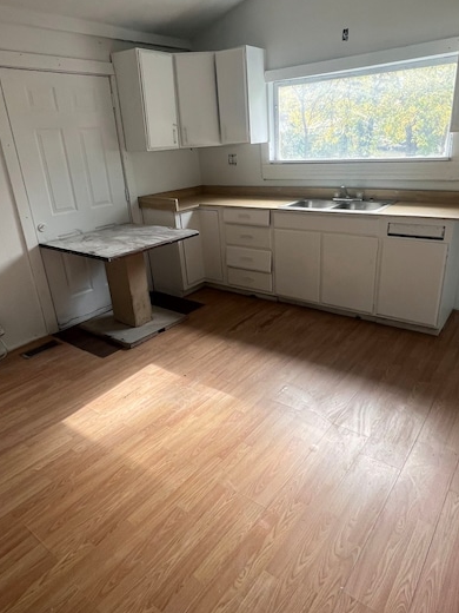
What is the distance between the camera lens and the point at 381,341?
9.70ft

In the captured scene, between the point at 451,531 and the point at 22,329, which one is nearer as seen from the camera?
the point at 451,531

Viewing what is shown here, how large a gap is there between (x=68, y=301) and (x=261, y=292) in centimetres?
172

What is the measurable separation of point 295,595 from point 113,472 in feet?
3.23

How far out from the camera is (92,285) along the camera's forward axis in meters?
3.70

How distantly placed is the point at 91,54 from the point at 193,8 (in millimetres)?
987

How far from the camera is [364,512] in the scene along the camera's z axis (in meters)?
1.67

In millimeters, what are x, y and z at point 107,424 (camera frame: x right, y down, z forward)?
(-682, 661, 2308)

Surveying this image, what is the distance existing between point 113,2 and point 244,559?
12.1 feet

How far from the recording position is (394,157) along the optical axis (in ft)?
10.6

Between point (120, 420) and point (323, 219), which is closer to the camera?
point (120, 420)

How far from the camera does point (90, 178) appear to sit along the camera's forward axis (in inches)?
139

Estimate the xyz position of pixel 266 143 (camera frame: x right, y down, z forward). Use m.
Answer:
(0.36, -1.58, 3.89)

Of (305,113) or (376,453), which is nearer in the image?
(376,453)

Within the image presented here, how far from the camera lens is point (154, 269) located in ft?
13.7

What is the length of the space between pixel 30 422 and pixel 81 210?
189 centimetres

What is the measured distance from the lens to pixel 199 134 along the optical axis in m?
3.80

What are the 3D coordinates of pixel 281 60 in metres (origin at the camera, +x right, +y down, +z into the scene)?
(0.47, -2.20, 3.58)

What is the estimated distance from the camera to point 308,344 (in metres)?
2.99

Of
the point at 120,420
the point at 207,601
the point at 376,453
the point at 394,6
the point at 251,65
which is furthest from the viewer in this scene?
the point at 251,65

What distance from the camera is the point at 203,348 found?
3047 millimetres

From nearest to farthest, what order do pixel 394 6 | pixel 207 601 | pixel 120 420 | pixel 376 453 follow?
pixel 207 601
pixel 376 453
pixel 120 420
pixel 394 6

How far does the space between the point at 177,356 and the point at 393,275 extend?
1.69m
